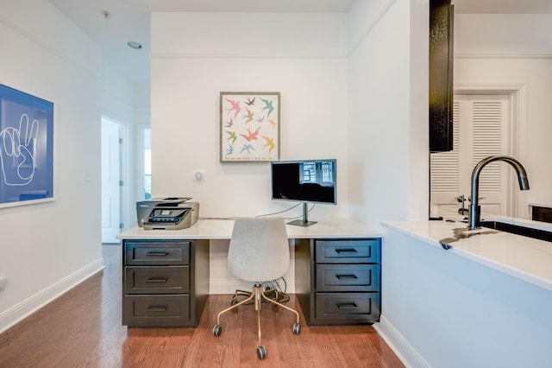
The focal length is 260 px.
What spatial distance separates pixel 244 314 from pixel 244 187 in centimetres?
118

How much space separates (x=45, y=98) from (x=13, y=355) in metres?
2.08

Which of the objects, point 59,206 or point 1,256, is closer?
point 1,256

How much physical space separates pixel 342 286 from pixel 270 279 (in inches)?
23.3

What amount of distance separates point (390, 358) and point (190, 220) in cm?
178

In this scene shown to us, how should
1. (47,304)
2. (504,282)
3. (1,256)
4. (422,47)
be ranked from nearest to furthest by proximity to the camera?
1. (504,282)
2. (422,47)
3. (1,256)
4. (47,304)

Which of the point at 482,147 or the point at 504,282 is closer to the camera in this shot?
the point at 504,282

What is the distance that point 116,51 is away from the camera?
339 centimetres

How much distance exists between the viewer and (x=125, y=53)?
343 centimetres

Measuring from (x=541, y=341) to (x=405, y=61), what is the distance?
1.55 metres

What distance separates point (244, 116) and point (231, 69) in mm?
501

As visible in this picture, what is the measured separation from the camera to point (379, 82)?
6.68 feet

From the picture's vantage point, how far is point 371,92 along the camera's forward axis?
7.11 feet

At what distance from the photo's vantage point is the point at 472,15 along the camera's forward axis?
2.49 m

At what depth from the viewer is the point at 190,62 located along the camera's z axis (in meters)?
2.63

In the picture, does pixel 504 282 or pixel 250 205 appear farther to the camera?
pixel 250 205

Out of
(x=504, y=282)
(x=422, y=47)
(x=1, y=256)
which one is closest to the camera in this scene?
(x=504, y=282)

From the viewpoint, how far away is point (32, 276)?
89.8 inches

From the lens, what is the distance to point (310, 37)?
8.73 ft

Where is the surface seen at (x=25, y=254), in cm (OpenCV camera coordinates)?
(-213, 60, 221)

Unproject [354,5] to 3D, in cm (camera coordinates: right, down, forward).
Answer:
(75, -171, 250)

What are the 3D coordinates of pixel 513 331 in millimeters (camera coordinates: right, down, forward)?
(929, 575, 1019)

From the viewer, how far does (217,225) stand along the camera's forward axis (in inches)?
92.0
